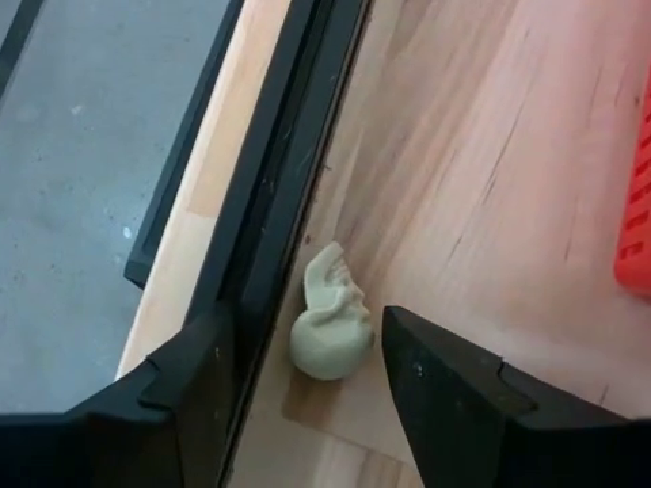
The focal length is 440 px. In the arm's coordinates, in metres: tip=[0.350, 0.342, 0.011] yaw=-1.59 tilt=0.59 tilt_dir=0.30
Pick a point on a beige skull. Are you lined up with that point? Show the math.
Beige skull: pixel (330, 330)
Going straight down, the gripper lands at: (314, 324)
Error right in the picture ≈ 0.004 m
Error up in the picture ≈ -0.001 m
Picture right, in the arm's axes = (cos(yaw), sin(yaw)) = (cos(-1.59), sin(-1.59)) = (-0.019, -1.000)
Picture up, in the arm's axes = (-sin(yaw), cos(yaw)) = (1.000, -0.019)
Move = error right × picture right + error up × picture up = 0.004 × (-0.019, -1.000) + (-0.001) × (1.000, -0.019) = (-0.001, -0.004) m
Target = tip + move = (0.350, 0.342) + (-0.001, -0.004) = (0.349, 0.338) m
Distance to move = √((-0.001)² + (-0.004)²) = 0.004 m
Lined up (within 0.02 m)? 0.004 < 0.02, so yes
